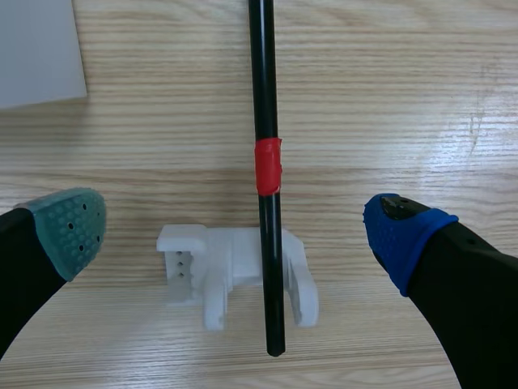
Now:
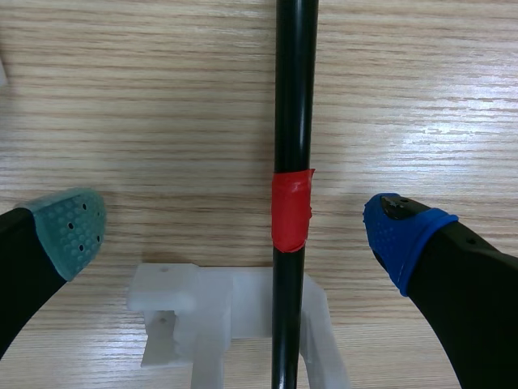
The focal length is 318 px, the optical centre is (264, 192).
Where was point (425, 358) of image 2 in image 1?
[398, 316]
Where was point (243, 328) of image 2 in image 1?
[241, 267]
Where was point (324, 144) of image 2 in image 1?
[292, 130]
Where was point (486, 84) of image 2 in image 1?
[399, 84]
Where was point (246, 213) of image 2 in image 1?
[241, 183]
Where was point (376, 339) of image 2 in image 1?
[353, 297]
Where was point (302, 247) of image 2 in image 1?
[277, 192]
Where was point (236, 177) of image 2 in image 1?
[233, 156]
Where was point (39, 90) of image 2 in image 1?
[105, 99]
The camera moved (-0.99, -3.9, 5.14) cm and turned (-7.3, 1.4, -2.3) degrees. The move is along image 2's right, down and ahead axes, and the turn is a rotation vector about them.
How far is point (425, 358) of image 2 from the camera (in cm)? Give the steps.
Same point in image 1: (398, 316)
Lens distortion: small
Corrected for the turn = (398, 316) rotated by (7.3, -1.4, 2.3) degrees = (380, 275)
Shift in y = 275 − 358 = -83 px
Pixels from centre = 275 − 192 = 83 px
Depth = (focal length × move down − pixels from centre × move ahead) ÷ shift = (318 × (-3.9) − 83 × 5.14) ÷ (-83) = (-1240.2 − 426.62) ÷ (-83) = -1666.82 ÷ (-83) = 20.1 cm
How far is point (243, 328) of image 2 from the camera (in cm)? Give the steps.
Same point in image 1: (241, 267)
Lens distortion: small
Corrected for the turn = (241, 267) rotated by (7.3, -1.4, 2.3) degrees = (232, 224)
Shift in y = 224 − 328 = -104 px
Pixels from centre = 224 − 192 = 32 px
Depth = (focal length × move down − pixels from centre × move ahead) ÷ shift = (318 × (-3.9) − 32 × 5.14) ÷ (-104) = (-1240.2 − 164.48) ÷ (-104) = -1404.68 ÷ (-104) = 13.5 cm
